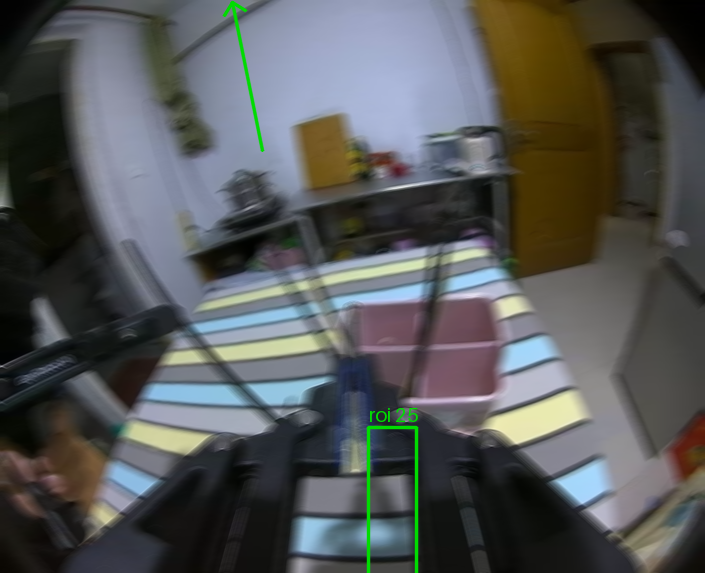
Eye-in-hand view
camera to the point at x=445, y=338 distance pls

About 26.7 cm.

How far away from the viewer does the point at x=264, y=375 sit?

Somewhere near 42.0 cm.

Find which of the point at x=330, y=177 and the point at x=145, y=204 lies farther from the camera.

That would be the point at x=330, y=177.

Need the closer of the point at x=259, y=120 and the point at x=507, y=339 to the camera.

Should be the point at x=507, y=339.

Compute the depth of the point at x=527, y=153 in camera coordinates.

106.0 cm from the camera.

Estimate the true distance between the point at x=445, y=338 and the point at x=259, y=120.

About 173.3 cm, straight-line.

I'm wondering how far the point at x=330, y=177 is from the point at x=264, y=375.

It's about 138.3 cm.

